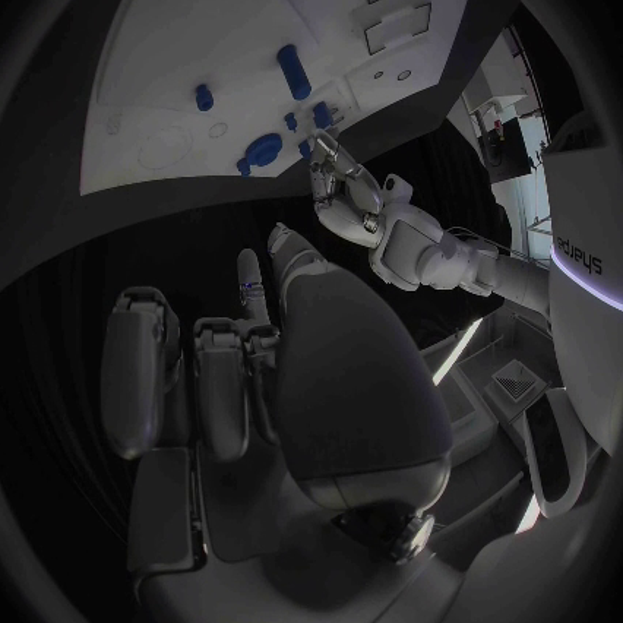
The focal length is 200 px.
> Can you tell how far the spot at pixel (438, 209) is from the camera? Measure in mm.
Roughly 1065 millimetres
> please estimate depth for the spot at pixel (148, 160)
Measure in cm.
Roughly 14.2 centimetres
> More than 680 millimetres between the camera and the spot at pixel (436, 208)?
Yes
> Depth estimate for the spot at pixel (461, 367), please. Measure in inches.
Roughly 85.9 inches
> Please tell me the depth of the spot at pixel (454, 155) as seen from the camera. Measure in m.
Roughly 0.958 metres
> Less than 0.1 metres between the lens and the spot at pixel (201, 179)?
No
